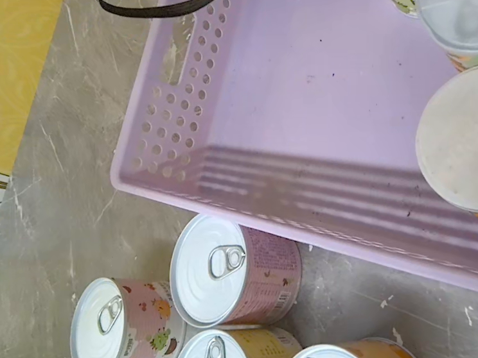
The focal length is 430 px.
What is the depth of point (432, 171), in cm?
21.5
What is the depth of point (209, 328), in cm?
29.1
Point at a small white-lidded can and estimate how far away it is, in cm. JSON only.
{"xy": [237, 268], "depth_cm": 28.9}
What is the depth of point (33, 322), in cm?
53.0
